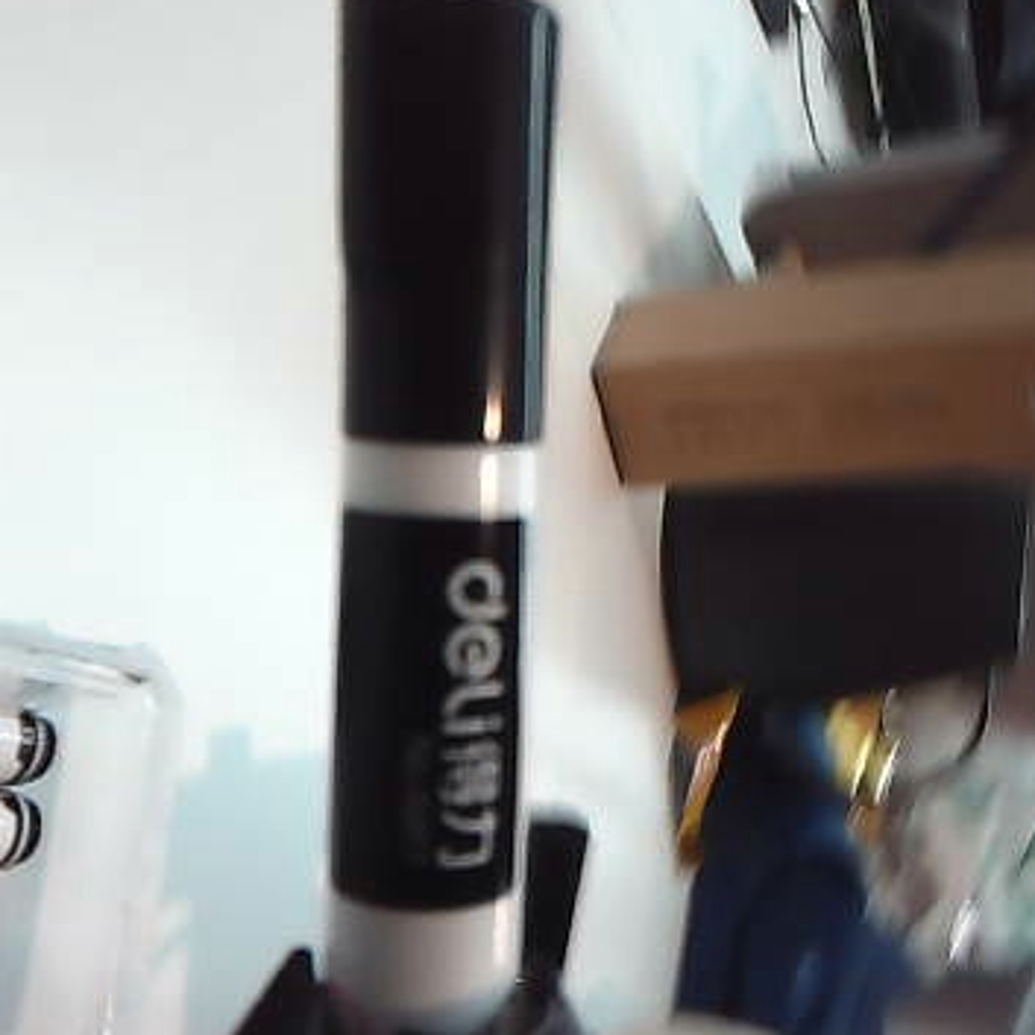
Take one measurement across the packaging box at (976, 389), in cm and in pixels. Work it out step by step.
Actual size ≈ 9.3 cm
Edge pixels: (965, 254), (984, 470)
Apparent size = √((984 - 965)² + (470 - 254)²) = 217 px
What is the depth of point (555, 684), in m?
0.54
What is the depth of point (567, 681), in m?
0.55
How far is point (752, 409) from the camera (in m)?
0.58
